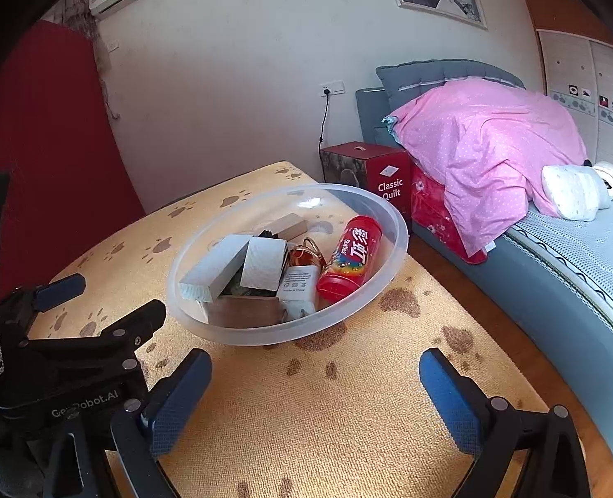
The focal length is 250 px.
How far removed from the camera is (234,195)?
1.492 feet

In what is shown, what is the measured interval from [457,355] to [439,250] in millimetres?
1237

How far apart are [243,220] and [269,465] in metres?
0.281

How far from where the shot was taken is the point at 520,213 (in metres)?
0.690

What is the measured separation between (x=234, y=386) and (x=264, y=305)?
0.061 metres

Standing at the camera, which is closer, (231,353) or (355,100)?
(231,353)

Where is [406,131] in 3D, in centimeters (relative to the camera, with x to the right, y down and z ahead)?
(53.6, -65.9, 121.7)

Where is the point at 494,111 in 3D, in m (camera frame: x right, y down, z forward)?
(0.788, -0.628, 0.749)

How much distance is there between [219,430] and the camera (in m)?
0.122

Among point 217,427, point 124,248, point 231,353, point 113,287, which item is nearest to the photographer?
point 217,427

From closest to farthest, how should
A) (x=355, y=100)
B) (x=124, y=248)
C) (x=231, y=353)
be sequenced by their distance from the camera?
1. (x=231, y=353)
2. (x=124, y=248)
3. (x=355, y=100)

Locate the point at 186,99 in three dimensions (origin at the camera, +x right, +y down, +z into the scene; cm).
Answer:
(-72.7, -92.7, 122.9)

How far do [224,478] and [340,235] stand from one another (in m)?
0.242

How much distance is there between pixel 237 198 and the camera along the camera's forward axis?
17.08 inches

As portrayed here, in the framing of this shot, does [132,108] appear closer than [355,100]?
Yes

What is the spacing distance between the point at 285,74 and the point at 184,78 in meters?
0.621

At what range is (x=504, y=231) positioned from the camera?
30.31 inches

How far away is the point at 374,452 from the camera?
0.097 m

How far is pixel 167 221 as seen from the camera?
0.438m

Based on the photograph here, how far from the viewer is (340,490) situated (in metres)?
0.082

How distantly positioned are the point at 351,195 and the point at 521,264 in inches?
34.28

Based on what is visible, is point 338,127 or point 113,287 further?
point 338,127

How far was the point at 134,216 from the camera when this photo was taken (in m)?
1.250
